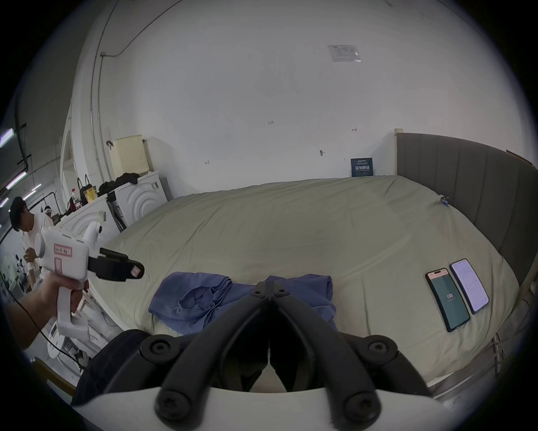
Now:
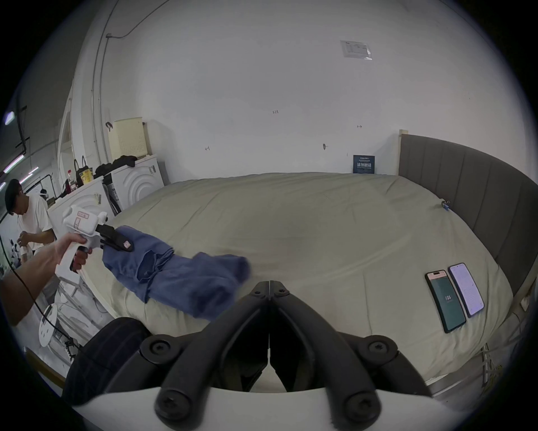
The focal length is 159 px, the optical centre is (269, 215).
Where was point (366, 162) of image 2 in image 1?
[364, 165]
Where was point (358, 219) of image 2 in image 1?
[357, 223]
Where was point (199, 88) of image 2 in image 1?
[195, 104]
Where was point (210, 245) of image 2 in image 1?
[213, 258]
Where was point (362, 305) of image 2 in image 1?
[361, 308]
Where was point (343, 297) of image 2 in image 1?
[342, 301]
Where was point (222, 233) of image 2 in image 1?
[225, 245]
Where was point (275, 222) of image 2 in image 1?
[276, 233]
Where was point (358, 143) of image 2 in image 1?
[353, 146]
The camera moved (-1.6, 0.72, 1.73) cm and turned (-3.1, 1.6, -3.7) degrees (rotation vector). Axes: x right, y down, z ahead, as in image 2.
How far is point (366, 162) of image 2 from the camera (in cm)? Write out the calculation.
Same point in image 1: (364, 165)
Lens distortion: too large to triangulate
Estimated depth ≈ 102.8 cm
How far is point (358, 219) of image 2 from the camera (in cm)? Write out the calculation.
Same point in image 1: (357, 223)
Lens distortion: too large to triangulate
Estimated depth ≈ 48.3 cm
